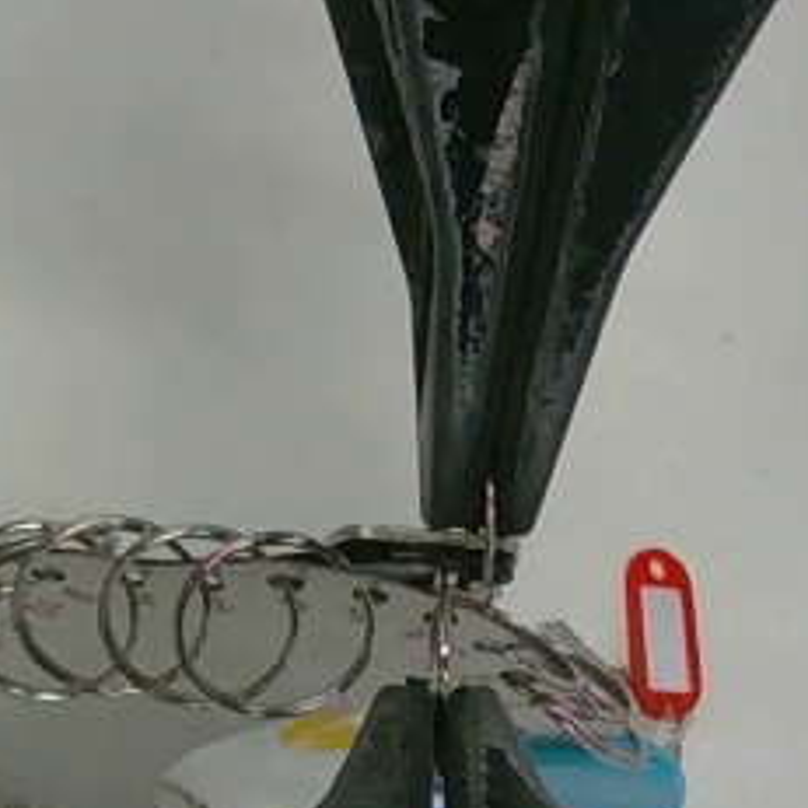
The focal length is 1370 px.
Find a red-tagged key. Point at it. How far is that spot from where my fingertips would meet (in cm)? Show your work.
Where the fingertips would meet: at (444, 712), depth ≈ 14.9 cm
Red-tagged key: at (659, 589), depth ≈ 38.4 cm
Ahead = object depth - fingertip depth = 38.4 - 14.9 = 23.5 cm
Right of the fingertips ≈ 5.7 cm
Down from the fingertips ≈ -0.8 cm
Distance = √(ahead² + right² + down²) = √(23.5² + 5.7² + (-0.8)²) = 24.2 cm
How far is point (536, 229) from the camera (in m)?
0.13
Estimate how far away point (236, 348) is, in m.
0.34
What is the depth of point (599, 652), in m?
0.37
